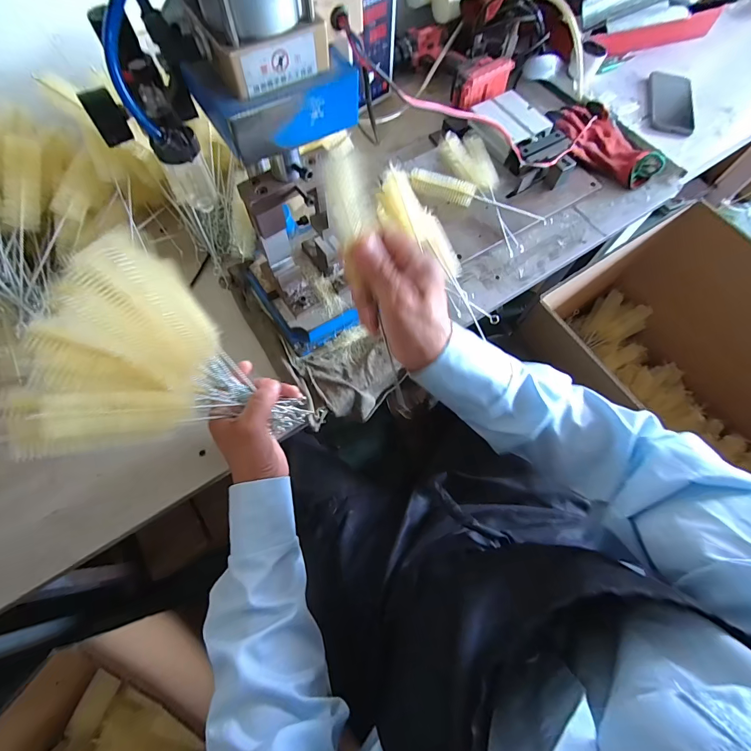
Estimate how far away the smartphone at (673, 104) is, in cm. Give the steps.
Edges: (670, 74), (670, 134)
Actual size parallel to the image plane ≈ 11.3 cm
Size in the image = 134 − 74 = 60 px
Focal length ≈ 380 px
Distance from the camera = focal length × actual size ÷ size in the image = 380 × 11.3 ÷ 60 = 71.6 cm
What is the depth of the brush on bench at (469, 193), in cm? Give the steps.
Edges: (409, 177), (545, 219)
Actual size parallel to the image plane ≈ 23.0 cm
Size in the image = √((545 − 409)² + (219 − 177)²) = 142 px
Distance from the camera = focal length × actual size ÷ size in the image = 380 × 23.0 ÷ 142 = 61.5 cm
